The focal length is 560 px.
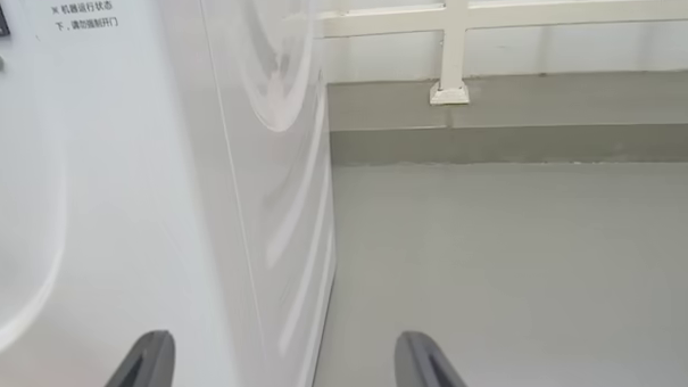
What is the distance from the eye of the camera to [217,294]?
30.1 cm

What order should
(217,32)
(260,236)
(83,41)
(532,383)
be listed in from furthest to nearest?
(532,383) > (260,236) > (217,32) > (83,41)

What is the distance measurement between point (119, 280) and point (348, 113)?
93.1 centimetres

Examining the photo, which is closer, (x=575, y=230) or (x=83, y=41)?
(x=83, y=41)

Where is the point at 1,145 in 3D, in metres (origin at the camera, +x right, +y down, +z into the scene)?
(-0.183, -0.028, 0.287)

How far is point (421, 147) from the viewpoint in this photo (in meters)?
1.115

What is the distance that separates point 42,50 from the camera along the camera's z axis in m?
0.241

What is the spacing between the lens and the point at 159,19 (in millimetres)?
236

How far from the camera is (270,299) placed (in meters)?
0.406

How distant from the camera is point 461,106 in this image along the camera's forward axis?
1.180m

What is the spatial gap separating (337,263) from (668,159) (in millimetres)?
611

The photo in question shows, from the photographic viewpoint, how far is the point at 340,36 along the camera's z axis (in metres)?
1.206

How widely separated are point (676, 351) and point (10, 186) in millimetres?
689

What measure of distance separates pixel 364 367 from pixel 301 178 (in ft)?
0.880

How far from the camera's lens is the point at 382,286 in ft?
2.618

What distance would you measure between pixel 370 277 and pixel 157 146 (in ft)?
1.945

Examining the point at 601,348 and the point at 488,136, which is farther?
the point at 488,136

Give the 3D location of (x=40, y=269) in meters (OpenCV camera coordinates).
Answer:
(-0.184, 0.043, 0.315)

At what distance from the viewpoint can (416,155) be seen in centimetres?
112.3

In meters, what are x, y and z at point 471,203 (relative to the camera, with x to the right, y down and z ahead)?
(0.210, 0.021, 0.986)

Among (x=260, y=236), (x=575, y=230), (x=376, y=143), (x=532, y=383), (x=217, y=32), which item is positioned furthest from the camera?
(x=376, y=143)

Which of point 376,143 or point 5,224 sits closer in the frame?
point 5,224

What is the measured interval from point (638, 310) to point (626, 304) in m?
0.015
